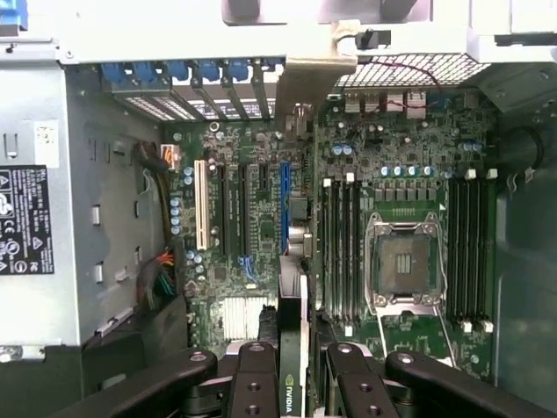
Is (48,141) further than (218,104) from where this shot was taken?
No

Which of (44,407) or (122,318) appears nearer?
(44,407)

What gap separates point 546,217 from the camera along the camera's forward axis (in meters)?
0.28

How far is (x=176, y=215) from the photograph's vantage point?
1.116 ft

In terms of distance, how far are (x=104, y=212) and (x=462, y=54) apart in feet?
0.80

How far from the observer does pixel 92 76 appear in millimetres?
223

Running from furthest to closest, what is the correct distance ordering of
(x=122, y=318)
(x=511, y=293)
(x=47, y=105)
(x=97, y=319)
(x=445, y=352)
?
(x=445, y=352)
(x=511, y=293)
(x=122, y=318)
(x=97, y=319)
(x=47, y=105)

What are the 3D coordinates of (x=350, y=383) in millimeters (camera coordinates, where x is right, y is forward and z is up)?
(18, 84, -43)

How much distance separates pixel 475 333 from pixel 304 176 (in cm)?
23.5

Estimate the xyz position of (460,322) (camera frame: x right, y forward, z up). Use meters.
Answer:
(0.178, 0.334, -0.111)

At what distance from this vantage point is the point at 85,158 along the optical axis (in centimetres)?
21.5

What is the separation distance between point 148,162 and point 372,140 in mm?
202

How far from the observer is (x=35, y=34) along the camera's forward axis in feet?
0.66

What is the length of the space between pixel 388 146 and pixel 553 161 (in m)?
0.13

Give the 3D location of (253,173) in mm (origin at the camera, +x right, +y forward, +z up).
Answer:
(-25, 342, 35)

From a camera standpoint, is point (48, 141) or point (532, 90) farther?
point (532, 90)

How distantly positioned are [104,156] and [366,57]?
0.18 metres

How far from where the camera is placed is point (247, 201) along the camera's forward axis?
1.125ft

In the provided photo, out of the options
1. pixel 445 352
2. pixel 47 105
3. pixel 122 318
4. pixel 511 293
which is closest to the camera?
pixel 47 105

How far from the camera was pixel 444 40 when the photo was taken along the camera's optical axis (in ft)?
0.61

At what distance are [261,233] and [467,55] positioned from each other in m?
0.22

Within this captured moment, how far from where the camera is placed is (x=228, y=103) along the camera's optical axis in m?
0.27

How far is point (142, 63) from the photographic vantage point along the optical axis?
0.21 meters
